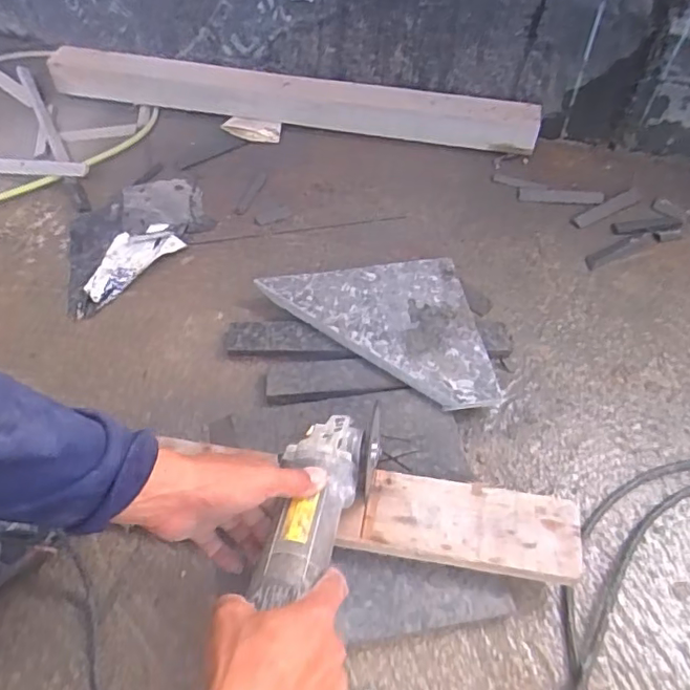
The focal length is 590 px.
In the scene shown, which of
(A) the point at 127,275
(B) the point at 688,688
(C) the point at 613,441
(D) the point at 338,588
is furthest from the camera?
(A) the point at 127,275

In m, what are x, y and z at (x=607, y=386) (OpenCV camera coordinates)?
(0.330, 0.052, 0.738)

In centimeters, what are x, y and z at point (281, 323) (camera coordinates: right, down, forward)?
(-8.3, -2.8, 76.9)

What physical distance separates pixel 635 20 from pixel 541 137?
21.5 centimetres

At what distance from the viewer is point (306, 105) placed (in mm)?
997

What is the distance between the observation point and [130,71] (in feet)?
3.346

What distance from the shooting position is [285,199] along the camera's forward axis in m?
0.919

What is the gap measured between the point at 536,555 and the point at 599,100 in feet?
2.522

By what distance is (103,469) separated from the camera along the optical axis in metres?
0.385

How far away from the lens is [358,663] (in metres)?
0.549

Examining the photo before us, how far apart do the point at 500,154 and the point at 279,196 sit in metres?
0.391

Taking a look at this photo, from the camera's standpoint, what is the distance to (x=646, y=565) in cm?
60.2

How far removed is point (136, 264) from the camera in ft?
2.780

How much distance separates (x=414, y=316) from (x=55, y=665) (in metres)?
0.532

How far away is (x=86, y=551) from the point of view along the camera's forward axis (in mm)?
604

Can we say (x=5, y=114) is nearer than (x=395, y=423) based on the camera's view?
No

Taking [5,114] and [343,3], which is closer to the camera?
[343,3]

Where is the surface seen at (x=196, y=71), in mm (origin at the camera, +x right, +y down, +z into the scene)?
(-258, -475, 1022)

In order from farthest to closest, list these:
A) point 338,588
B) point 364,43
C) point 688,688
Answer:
point 364,43 > point 688,688 > point 338,588

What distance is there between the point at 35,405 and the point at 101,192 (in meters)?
0.661

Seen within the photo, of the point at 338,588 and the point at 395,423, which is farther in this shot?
the point at 395,423

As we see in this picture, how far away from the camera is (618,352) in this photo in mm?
769

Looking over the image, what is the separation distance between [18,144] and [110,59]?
0.218m
